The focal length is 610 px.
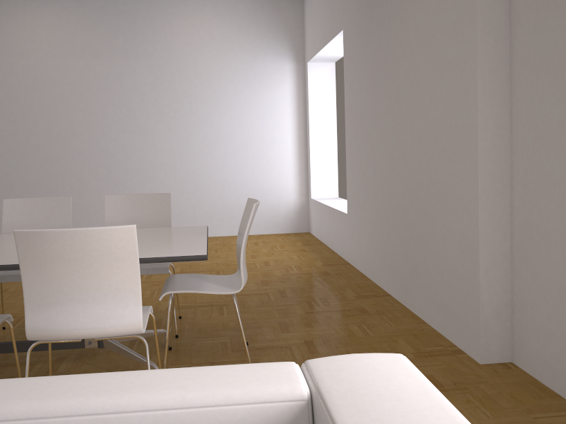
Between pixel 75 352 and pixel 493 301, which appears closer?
pixel 493 301

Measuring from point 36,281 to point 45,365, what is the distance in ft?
4.34

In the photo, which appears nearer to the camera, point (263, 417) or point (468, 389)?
point (263, 417)

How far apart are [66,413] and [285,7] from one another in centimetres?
853

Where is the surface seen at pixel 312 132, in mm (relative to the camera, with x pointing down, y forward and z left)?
(-1139, 8744, -420)

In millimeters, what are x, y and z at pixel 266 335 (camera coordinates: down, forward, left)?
(810, 4067, 112)

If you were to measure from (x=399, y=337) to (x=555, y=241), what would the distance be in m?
1.32

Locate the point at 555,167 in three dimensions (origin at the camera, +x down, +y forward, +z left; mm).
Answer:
(-213, 2894, -1285)

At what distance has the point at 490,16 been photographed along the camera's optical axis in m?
3.23

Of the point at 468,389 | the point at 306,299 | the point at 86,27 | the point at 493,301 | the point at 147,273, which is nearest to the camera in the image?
the point at 468,389

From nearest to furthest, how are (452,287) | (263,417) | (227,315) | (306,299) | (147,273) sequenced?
(263,417) → (452,287) → (147,273) → (227,315) → (306,299)

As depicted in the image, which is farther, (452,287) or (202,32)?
(202,32)

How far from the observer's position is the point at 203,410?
2.92ft

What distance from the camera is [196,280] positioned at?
3.56 m

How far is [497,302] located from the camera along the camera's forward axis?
3388mm

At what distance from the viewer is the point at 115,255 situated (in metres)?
2.49

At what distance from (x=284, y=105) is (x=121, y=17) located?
2600 mm

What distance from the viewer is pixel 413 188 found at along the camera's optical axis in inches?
172

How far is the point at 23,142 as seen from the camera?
850 centimetres

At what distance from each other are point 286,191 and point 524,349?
19.5 feet

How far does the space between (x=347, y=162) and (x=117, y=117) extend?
3.82 meters

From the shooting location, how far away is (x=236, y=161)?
29.1ft

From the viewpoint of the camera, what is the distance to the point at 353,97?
6.04 meters
